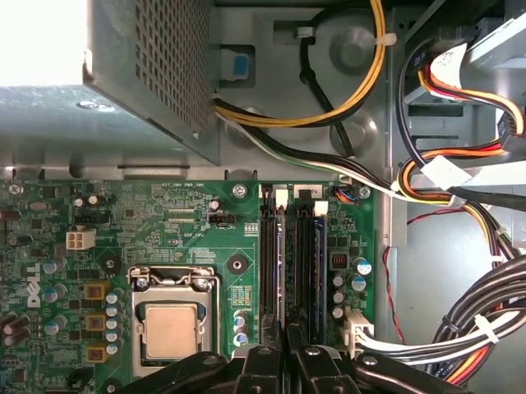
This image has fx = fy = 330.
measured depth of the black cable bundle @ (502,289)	5 inches
